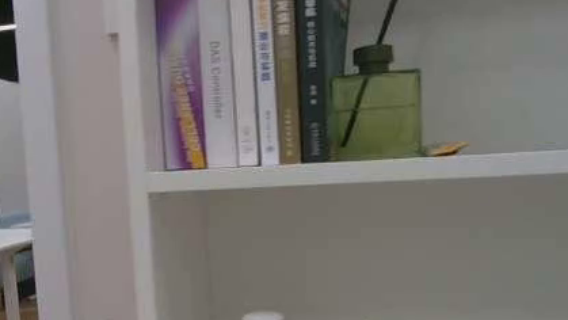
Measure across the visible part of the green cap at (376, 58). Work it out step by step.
Physical size ~ 3.8 cm
Edges: (354, 58), (392, 58)
Apparent size = 392 - 354 = 38 px
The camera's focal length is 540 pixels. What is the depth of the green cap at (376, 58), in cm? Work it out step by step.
Distance from the camera = focal length * physical size / apparent size = 540 * 3.8 / 38 = 54.0 cm
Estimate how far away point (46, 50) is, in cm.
74.7
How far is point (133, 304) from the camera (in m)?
0.768
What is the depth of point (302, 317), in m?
0.707
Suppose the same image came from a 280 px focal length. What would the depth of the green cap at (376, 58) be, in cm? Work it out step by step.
Distance from the camera = focal length * physical size / apparent size = 280 * 3.8 / 38 = 28.0 cm
